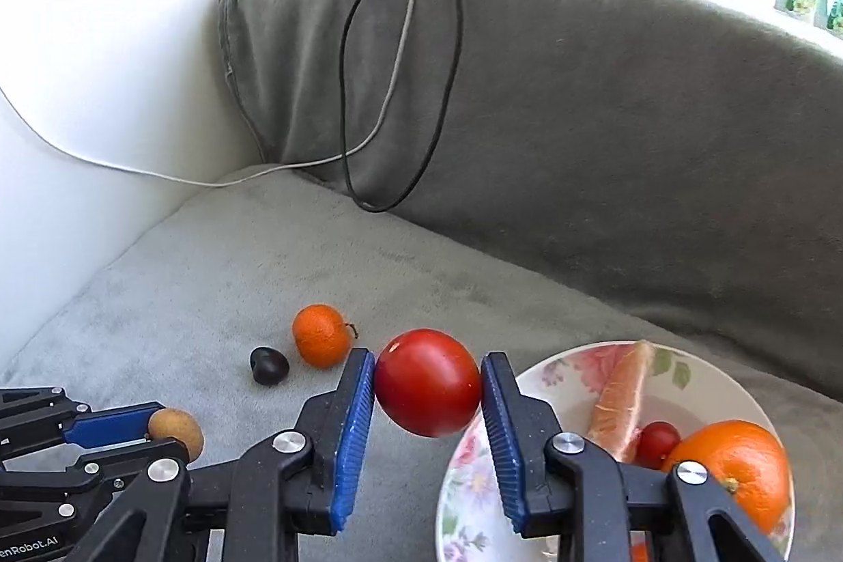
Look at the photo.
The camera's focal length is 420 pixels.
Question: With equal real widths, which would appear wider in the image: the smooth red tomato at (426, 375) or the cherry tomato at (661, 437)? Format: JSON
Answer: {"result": "the smooth red tomato"}

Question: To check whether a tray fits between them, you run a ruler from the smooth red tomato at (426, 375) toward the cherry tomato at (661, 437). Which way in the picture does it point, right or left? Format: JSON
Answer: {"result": "right"}

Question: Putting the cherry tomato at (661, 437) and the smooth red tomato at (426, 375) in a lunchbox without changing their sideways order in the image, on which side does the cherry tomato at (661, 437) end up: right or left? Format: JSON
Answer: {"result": "right"}

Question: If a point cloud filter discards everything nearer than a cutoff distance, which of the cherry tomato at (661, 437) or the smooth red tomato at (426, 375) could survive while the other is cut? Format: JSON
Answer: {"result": "the cherry tomato"}

